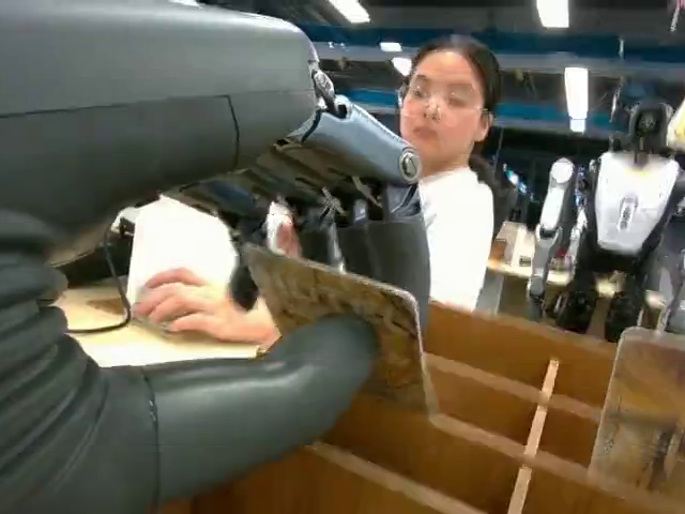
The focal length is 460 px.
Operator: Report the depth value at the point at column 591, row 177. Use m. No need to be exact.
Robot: around 1.65 m
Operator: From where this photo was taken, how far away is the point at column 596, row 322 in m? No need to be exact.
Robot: around 1.77 m
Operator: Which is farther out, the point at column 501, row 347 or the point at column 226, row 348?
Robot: the point at column 226, row 348
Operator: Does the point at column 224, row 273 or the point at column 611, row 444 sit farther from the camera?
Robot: the point at column 224, row 273
